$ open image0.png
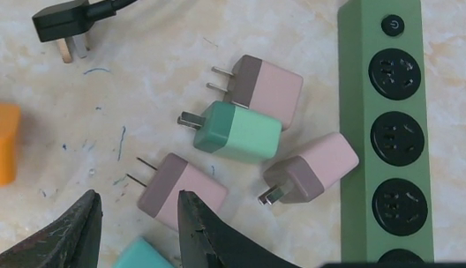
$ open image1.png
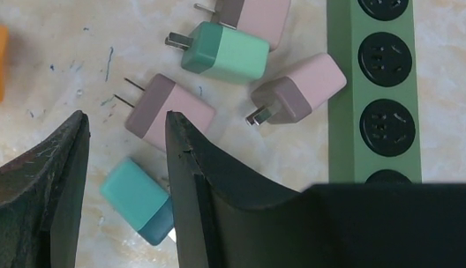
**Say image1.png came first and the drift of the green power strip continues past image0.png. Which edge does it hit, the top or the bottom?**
the bottom

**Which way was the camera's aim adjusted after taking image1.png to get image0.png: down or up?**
up

